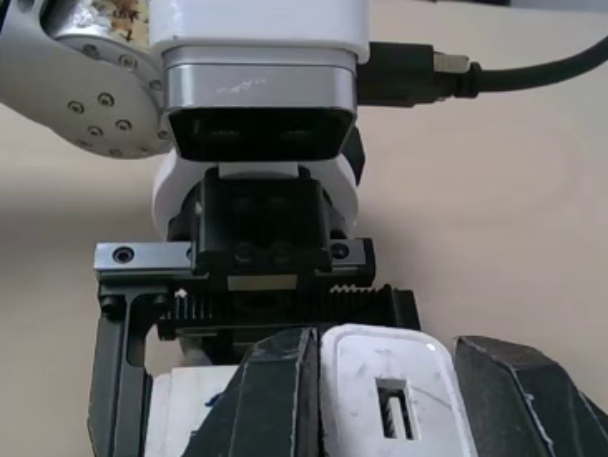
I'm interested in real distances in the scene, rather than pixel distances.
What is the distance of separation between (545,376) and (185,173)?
0.139 meters

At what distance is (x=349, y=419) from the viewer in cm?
8.9

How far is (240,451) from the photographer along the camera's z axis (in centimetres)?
6.5

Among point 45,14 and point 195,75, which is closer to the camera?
point 195,75

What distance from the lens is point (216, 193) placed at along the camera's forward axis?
0.180 metres

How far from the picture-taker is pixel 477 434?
86 millimetres

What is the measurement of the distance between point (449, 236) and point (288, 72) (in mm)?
163

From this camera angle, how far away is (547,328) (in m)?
0.242

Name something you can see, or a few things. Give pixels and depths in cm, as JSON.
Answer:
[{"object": "white charger", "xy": [396, 444], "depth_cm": 8.6}]

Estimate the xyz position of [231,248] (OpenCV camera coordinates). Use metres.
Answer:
(-0.019, 0.005, 0.173)

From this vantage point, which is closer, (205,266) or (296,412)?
(296,412)

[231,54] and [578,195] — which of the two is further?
[578,195]

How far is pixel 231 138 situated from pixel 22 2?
11.5 centimetres

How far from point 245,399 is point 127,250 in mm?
120

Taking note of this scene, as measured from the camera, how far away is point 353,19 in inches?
5.87

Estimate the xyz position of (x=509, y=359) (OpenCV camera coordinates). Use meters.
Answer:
(0.026, 0.017, 0.081)

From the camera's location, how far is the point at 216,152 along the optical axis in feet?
0.548

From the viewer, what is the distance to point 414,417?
0.298 feet
